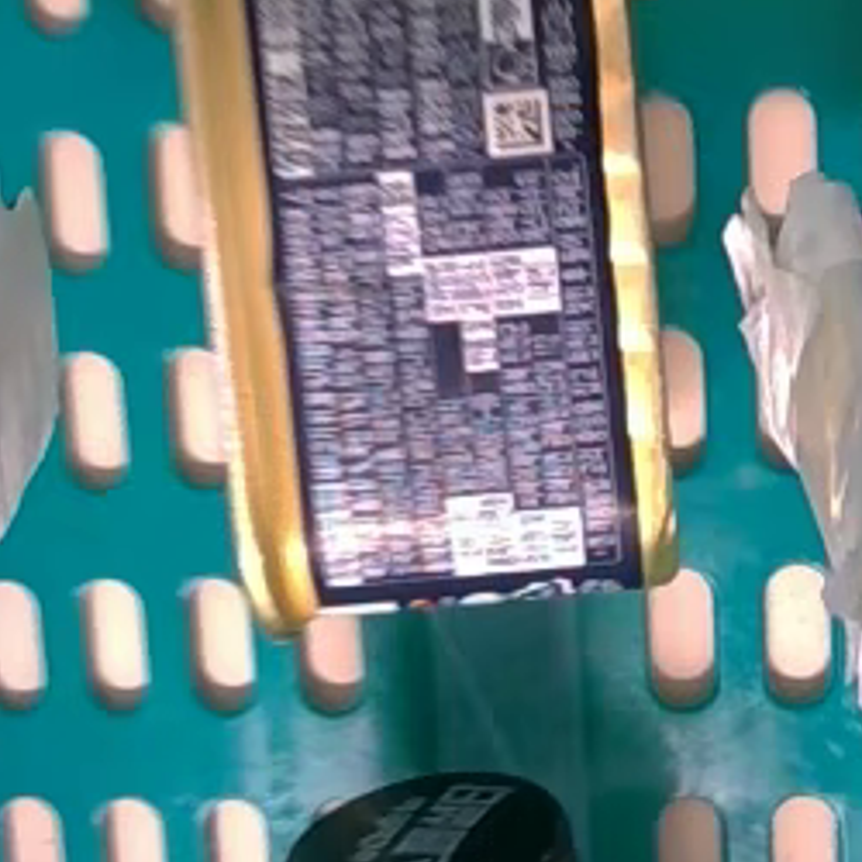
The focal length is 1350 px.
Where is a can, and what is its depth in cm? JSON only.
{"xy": [439, 215], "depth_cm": 15.2}
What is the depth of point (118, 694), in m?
0.22
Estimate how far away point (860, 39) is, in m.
0.20
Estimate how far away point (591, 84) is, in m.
0.15
